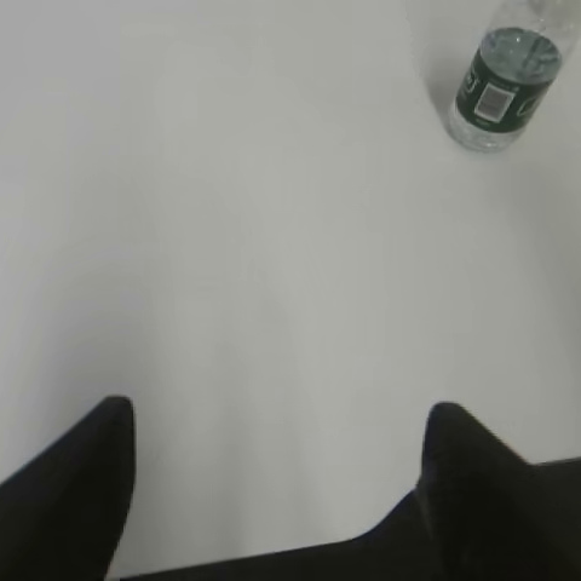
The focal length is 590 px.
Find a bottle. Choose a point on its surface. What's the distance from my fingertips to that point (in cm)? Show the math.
Where the fingertips would meet: at (285, 427), depth ≈ 12.0 cm
Bottle: at (505, 79), depth ≈ 41.7 cm
Forward = object depth − fingertip depth = 41.7 − 12.0 = 29.7 cm
Right of the fingertips ≈ 15.8 cm
Down from the fingertips ≈ -16.5 cm
Straight-line distance = √(forward² + right² + down²) = √(29.7² + 15.8² + (-16.5)²) = 37.5 cm
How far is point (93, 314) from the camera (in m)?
0.398
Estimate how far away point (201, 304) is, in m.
0.405
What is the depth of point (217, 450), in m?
0.357
